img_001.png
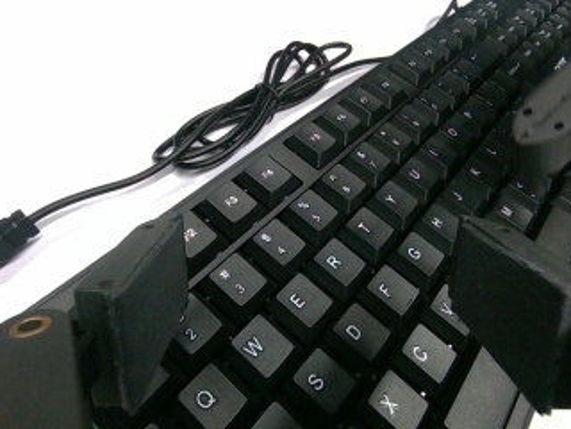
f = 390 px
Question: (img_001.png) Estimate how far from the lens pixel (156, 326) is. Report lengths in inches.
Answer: ~3.0 inches

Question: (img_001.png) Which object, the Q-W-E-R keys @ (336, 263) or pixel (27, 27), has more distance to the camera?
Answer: pixel (27, 27)

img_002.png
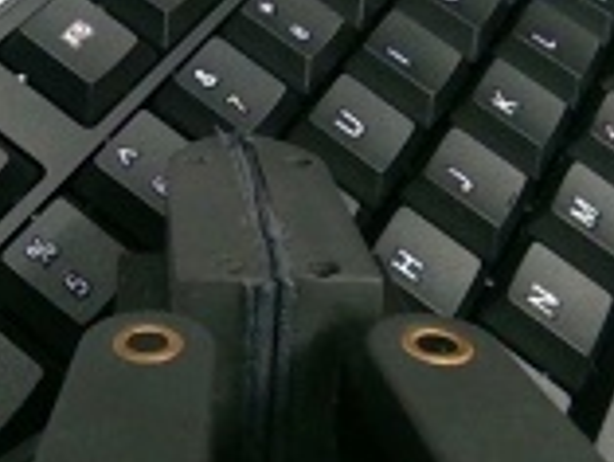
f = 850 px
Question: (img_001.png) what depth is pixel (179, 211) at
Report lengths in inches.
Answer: ~5.2 inches

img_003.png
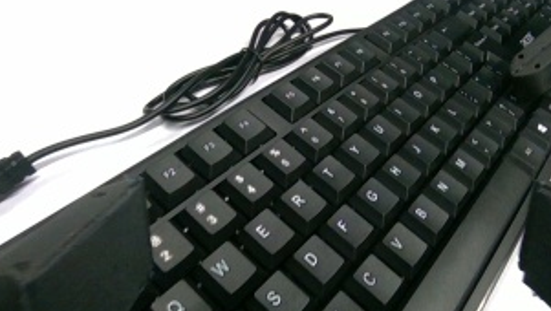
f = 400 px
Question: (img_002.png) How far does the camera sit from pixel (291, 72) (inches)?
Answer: ~5.3 inches

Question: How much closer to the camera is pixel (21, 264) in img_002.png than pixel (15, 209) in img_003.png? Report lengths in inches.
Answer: 2.0 inches

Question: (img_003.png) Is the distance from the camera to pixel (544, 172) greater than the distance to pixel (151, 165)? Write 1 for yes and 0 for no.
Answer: 1

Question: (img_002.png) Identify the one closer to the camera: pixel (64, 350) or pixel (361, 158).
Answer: pixel (64, 350)

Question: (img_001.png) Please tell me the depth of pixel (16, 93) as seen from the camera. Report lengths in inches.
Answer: ~7.1 inches

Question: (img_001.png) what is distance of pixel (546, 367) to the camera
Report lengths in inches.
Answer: ~2.6 inches

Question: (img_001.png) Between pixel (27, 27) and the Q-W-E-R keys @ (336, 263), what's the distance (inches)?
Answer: ~8.5 inches

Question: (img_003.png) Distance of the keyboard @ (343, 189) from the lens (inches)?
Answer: ~6.1 inches

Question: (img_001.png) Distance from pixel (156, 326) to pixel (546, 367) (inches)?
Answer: ~2.8 inches

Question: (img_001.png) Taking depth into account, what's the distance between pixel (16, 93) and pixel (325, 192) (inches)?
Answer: ~6.0 inches

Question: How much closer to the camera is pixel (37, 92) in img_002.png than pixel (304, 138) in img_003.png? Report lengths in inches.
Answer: 1.9 inches

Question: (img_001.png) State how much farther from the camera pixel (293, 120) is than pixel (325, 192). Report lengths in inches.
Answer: ~2.0 inches

